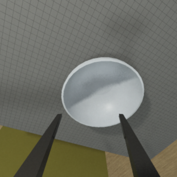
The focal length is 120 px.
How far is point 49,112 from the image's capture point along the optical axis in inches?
12.17

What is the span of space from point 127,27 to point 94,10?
64 millimetres

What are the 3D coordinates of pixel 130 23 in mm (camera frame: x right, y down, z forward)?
(73, -112, 207)

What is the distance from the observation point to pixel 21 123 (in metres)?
0.33

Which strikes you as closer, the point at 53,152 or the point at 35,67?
the point at 35,67

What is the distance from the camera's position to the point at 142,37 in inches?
8.62

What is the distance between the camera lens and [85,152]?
70.2cm

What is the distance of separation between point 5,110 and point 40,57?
0.17m

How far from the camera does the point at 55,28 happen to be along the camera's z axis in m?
0.21

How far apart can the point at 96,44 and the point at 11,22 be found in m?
0.14

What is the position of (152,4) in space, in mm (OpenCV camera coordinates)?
(105, -136, 192)

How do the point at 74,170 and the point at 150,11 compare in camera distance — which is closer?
the point at 150,11

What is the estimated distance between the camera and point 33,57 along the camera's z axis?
0.24m

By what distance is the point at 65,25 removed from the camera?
0.685 feet

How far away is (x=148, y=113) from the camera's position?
0.32 metres

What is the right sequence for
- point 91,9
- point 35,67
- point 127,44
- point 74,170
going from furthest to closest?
point 74,170
point 35,67
point 127,44
point 91,9

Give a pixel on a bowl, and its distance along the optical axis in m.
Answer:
(102, 92), 0.275 m

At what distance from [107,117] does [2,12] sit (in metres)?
0.26
